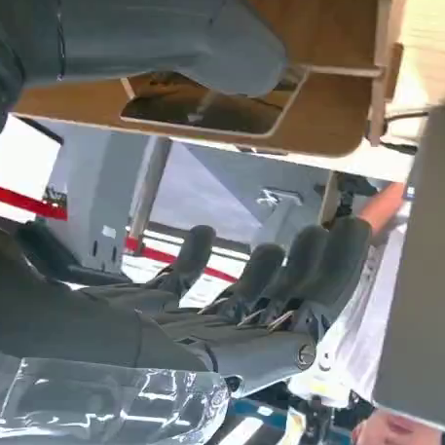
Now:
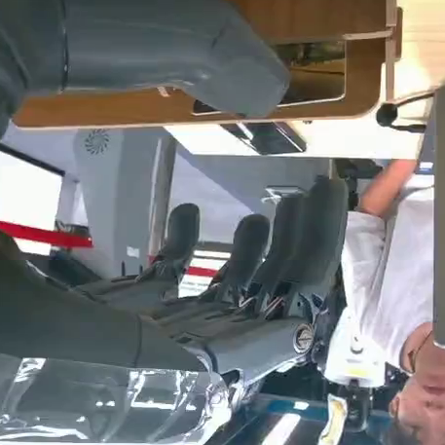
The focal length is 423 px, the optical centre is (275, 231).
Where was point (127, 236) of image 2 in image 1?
[105, 215]
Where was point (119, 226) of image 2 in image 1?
[98, 203]
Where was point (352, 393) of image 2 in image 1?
[313, 410]
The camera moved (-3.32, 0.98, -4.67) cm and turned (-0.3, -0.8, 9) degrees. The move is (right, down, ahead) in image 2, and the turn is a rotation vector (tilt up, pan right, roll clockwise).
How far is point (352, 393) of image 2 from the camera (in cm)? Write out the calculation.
In image 1: (313, 410)
Lens distortion: small
Without the rotation = (313, 410) rotated by (0.3, 0.8, -9) degrees = (346, 399)
Shift in x = 346 − 352 = -6 px, too small to triangulate
Depth ≈ 213.0 cm
